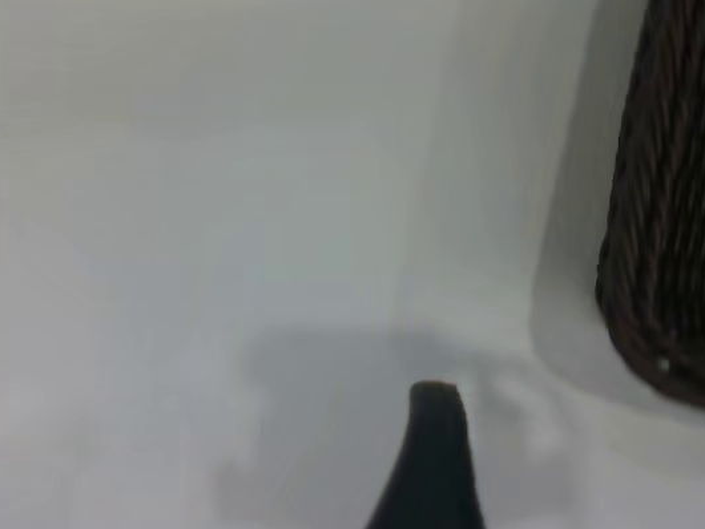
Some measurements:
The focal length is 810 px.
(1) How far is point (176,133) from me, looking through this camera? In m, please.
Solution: 0.388
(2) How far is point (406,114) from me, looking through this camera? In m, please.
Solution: 0.384
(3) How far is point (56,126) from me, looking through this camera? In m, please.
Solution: 0.392
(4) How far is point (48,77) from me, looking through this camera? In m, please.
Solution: 0.395
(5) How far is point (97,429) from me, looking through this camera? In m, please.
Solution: 0.371
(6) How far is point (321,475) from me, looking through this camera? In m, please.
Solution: 0.364
